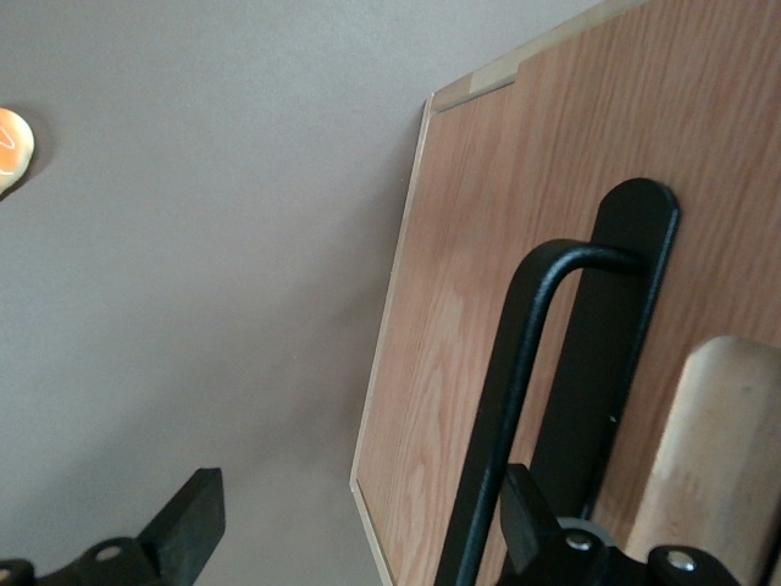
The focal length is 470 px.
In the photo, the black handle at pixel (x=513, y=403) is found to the right of the gripper.
